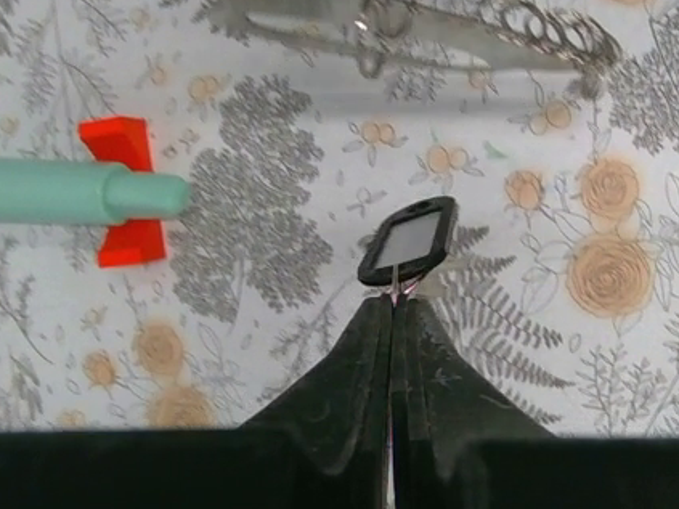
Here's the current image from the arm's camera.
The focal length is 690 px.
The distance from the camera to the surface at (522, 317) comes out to 13.0 inches.
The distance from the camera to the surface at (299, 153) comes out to 14.0 inches.
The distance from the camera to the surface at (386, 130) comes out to 13.4 inches.
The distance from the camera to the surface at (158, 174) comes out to 13.8 inches.
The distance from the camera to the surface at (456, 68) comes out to 12.9 inches.
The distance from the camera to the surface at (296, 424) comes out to 3.2 inches.
